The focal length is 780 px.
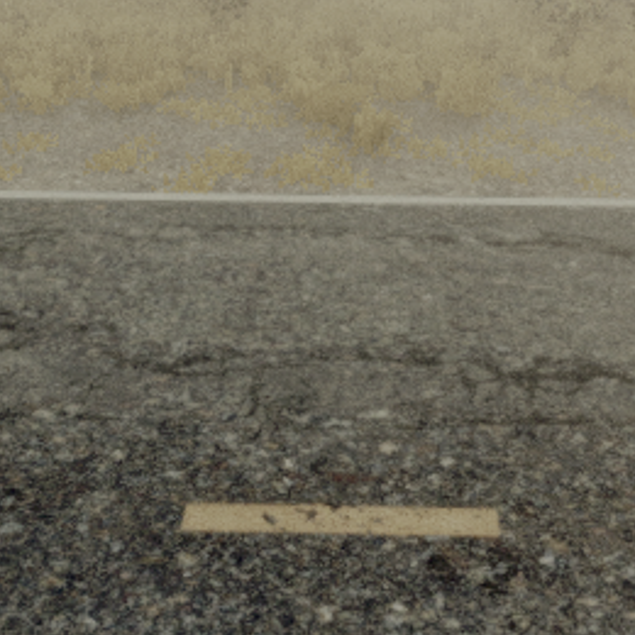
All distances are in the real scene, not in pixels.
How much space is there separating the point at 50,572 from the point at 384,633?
69.4 inches

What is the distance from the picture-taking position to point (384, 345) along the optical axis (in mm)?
5783

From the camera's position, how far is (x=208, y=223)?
718 centimetres

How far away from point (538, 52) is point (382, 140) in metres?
3.75

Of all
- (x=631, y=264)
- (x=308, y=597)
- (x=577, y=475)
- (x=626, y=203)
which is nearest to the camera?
(x=308, y=597)

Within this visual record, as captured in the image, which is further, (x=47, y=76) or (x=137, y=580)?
(x=47, y=76)

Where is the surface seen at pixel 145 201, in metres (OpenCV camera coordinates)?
(-1.66, -1.16, 7.54)

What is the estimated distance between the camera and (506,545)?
454 cm

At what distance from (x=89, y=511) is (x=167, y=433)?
65cm

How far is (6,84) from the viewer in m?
10.2

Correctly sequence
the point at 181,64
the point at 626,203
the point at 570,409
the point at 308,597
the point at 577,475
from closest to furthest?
the point at 308,597 < the point at 577,475 < the point at 570,409 < the point at 626,203 < the point at 181,64

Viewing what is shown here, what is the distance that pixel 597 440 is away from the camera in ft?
16.6

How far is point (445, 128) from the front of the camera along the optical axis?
355 inches

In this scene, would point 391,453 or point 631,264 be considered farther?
point 631,264

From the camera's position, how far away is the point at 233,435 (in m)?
5.17

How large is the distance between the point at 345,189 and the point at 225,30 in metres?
5.83

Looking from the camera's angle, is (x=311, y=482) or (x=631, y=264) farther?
(x=631, y=264)

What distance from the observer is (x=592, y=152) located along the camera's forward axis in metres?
8.41

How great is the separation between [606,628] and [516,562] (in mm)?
512

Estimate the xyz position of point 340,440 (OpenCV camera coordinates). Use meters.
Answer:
(0.15, 0.71, 5.12)

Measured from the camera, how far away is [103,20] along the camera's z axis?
11.0m

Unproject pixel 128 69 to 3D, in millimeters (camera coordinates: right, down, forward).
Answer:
(-2530, -3335, 10081)

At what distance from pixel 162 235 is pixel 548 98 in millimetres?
5502
